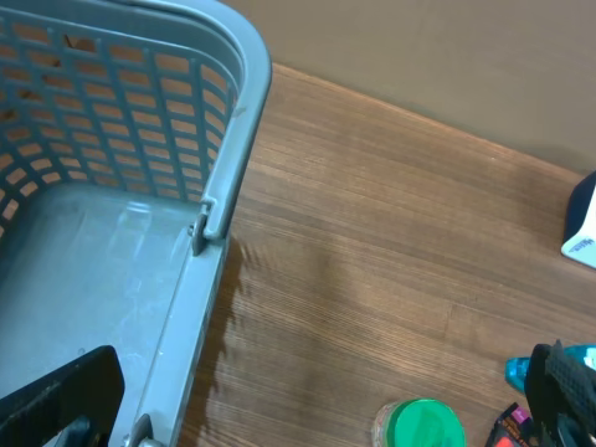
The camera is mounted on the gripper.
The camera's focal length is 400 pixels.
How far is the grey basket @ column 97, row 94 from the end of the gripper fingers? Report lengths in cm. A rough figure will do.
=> 35
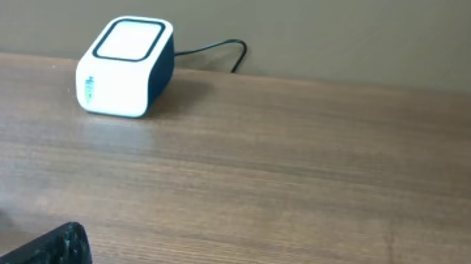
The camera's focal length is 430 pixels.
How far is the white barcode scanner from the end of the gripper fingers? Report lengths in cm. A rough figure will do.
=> 45
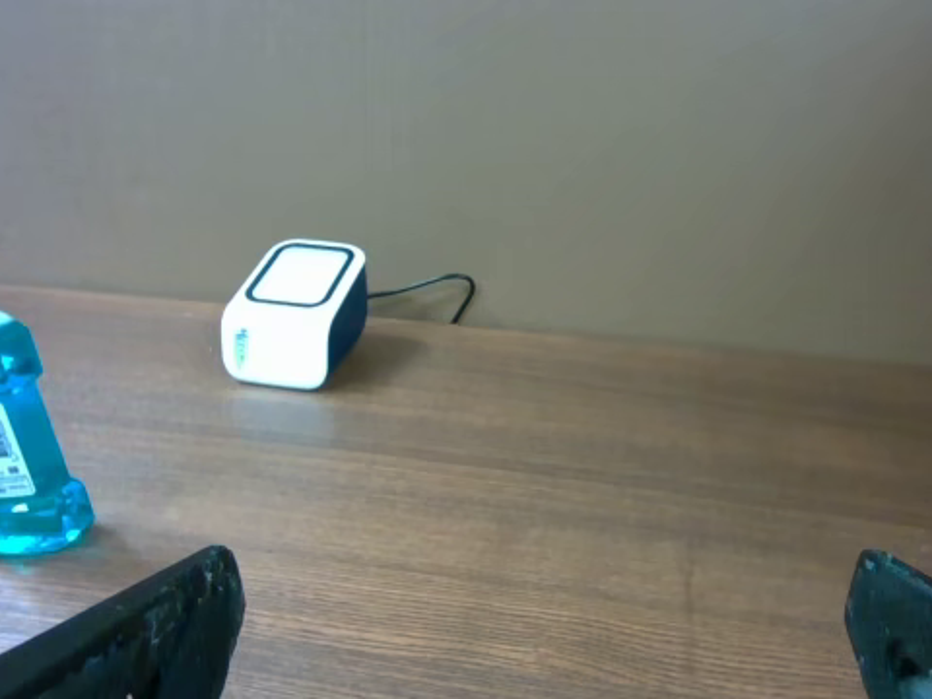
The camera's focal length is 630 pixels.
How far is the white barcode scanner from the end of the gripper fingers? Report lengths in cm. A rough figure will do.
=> 45
